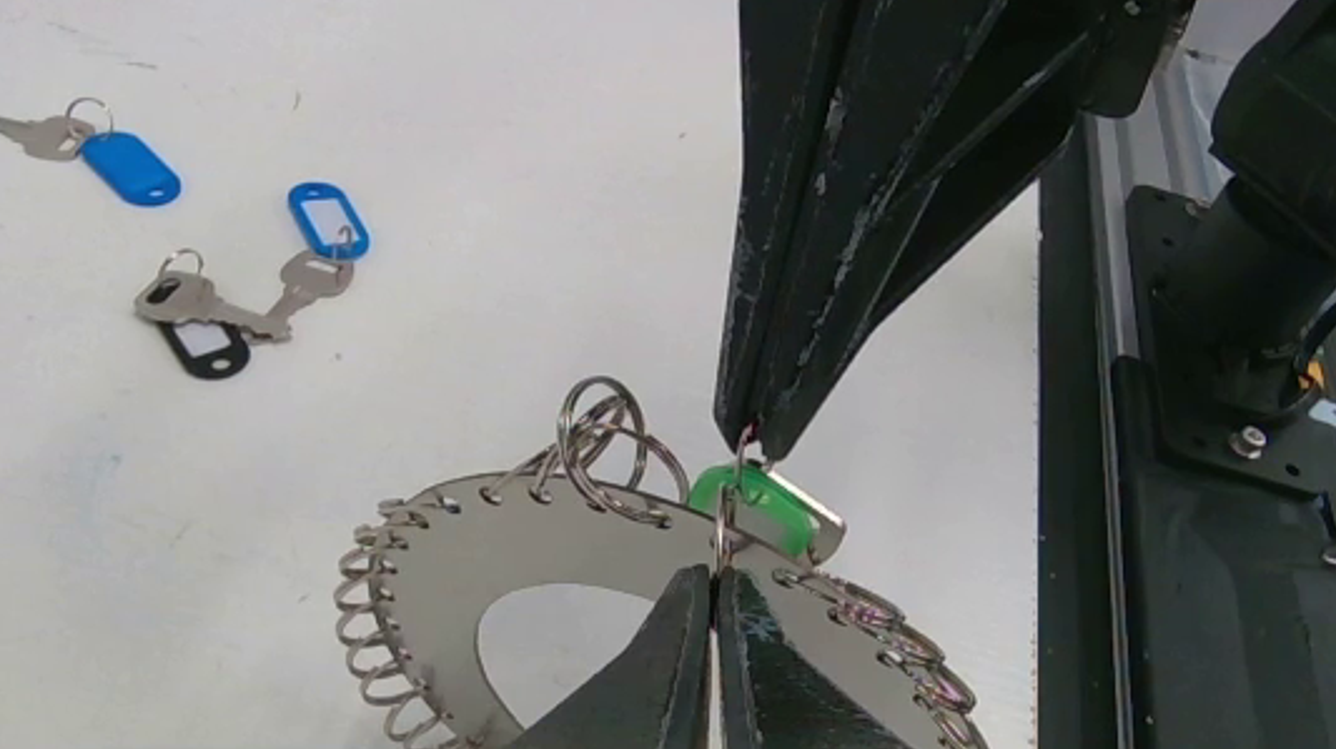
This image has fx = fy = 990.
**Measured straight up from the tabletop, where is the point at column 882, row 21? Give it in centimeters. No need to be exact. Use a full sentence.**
The point at column 882, row 21 is 21 centimeters above the tabletop.

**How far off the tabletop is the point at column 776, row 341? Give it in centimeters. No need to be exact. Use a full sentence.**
Relative to the tabletop, the height of the point at column 776, row 341 is 17 centimeters.

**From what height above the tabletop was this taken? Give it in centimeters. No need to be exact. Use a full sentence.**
The lens's height over the tabletop is 26 centimeters.

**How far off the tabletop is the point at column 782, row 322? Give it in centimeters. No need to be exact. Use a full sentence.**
The point at column 782, row 322 is 17 centimeters above the tabletop.

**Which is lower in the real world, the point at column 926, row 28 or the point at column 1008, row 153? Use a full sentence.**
The one that's lower is the point at column 1008, row 153.

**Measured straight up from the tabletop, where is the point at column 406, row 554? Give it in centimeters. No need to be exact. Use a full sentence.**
The point at column 406, row 554 is 10 centimeters above the tabletop.

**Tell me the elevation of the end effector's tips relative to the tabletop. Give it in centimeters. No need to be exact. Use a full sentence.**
The fingertips are 14 centimeters off the tabletop.

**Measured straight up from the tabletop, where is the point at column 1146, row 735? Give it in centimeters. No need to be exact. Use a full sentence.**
Measured up from the tabletop, the point at column 1146, row 735 is at 0 centimeters.

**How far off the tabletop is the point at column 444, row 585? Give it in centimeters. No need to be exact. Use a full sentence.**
The point at column 444, row 585 is 9 centimeters above the tabletop.

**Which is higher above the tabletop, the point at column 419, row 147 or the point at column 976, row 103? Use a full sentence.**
Of the point at column 419, row 147 and the point at column 976, row 103, the point at column 976, row 103 is higher.

